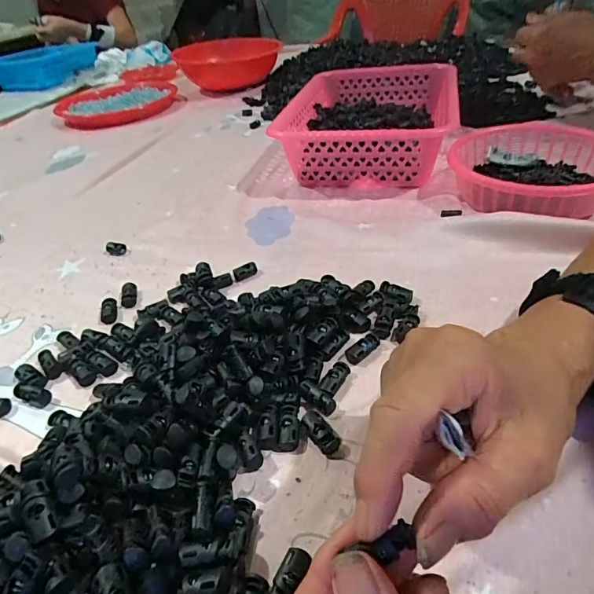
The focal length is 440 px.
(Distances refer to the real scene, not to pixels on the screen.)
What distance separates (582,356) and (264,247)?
0.995ft

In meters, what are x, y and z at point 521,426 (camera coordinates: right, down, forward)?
(0.091, 0.053, 0.180)

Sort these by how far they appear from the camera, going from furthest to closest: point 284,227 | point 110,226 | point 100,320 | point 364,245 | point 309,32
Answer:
1. point 309,32
2. point 110,226
3. point 284,227
4. point 364,245
5. point 100,320

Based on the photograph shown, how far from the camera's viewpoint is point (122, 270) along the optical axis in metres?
0.448

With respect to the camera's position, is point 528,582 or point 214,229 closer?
point 528,582

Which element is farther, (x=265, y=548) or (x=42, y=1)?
(x=42, y=1)

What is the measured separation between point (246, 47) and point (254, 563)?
102.3 cm

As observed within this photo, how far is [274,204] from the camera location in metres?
0.524

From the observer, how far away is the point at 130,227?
0.513 m

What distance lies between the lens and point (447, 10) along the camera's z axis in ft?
4.927

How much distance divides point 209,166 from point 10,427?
446 millimetres

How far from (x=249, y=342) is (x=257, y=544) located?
128mm

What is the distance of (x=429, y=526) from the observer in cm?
15.9

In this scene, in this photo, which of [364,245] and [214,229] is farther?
[214,229]

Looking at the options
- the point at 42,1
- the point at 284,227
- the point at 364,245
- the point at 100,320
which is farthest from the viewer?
the point at 42,1

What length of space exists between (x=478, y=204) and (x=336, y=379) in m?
0.261

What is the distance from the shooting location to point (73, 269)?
0.455 m

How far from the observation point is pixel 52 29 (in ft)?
4.270

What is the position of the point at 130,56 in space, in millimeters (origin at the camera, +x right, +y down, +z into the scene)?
(-443, -642, 1177)

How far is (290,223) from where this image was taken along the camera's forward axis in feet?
1.587

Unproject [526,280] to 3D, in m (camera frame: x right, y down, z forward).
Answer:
(0.191, -0.013, 0.367)

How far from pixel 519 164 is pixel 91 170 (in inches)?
23.12

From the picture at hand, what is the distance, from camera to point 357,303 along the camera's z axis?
1.164 ft
